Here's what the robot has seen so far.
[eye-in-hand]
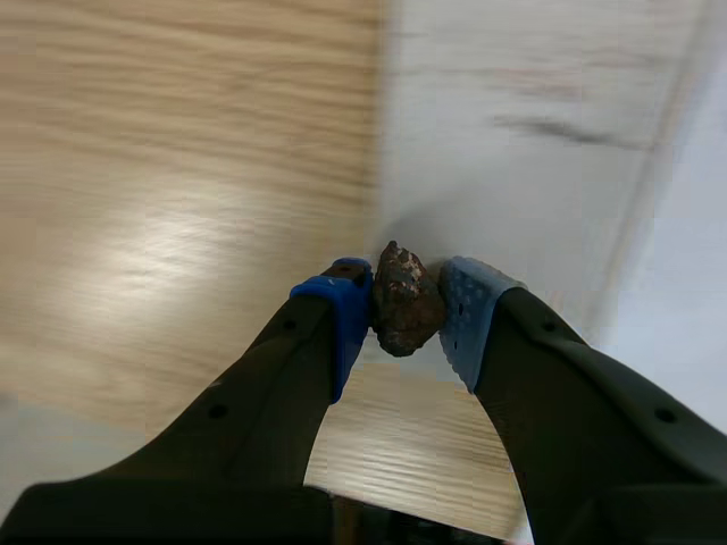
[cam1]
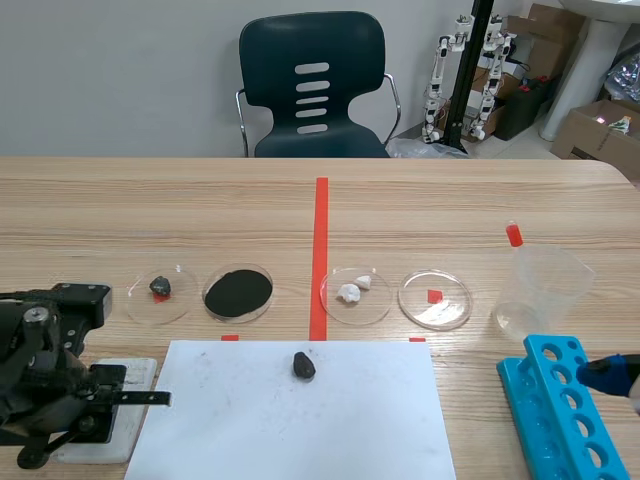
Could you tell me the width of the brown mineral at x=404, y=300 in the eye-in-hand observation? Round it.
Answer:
Looks like 2 centimetres.
